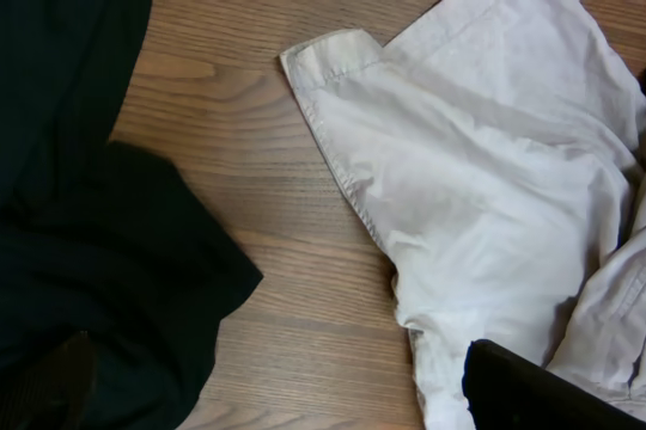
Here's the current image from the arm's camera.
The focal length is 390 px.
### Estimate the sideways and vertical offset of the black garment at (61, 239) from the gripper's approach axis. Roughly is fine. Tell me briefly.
It's 16 cm to the left and 7 cm down.

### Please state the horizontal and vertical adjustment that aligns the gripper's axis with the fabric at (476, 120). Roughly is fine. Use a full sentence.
Lining the jaws up with the fabric at (476, 120) requires a translation of 16 cm to the right and 0 cm up.

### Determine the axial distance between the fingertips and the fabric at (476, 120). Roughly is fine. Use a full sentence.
The gripper's remaining advance to be level with the fabric at (476, 120) is 25 cm.

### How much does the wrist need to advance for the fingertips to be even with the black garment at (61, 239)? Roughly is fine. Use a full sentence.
The forward offset of the black garment at (61, 239) from the gripper's fingertips along the gripper's pointing direction is 17 cm.

